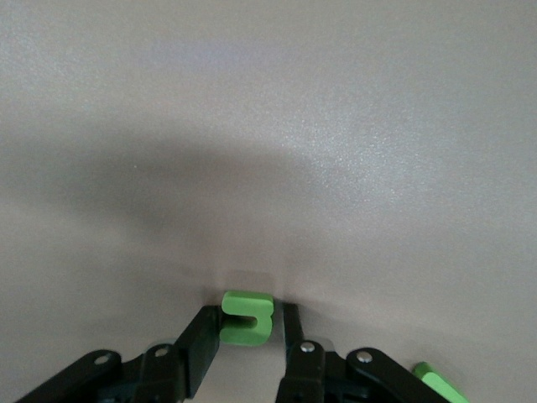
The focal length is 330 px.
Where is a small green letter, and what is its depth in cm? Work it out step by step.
Position in the image: (250, 331)
Edges: (245, 345), (248, 292)
Apparent size = √((248 - 245)² + (345 - 292)²) = 53 px
True size ≈ 2.5 cm
Depth = focal length · true size / apparent size = 330 · 2.5 / 53 = 15.6 cm
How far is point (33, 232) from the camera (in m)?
0.144
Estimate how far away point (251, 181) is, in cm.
14.6
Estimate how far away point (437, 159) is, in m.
0.148
